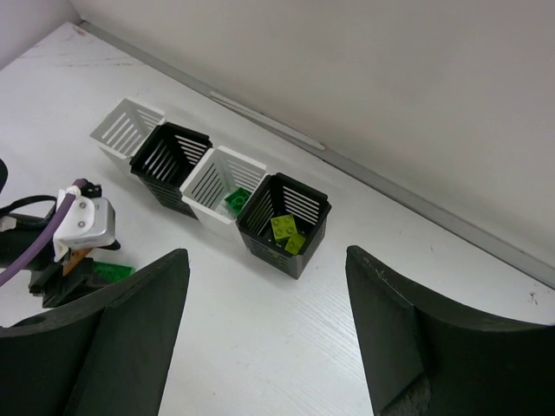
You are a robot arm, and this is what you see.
<question>With the wrist camera held in place, toward which side should the green studded plastic brick at pixel (114,273) be moved to centre it horizontally in the image?</question>
<answer>right</answer>
<question>To put the green lego brick at pixel (284,227) where the green studded plastic brick at pixel (114,273) is, should it go right or left in the photo?</question>
<answer>left</answer>
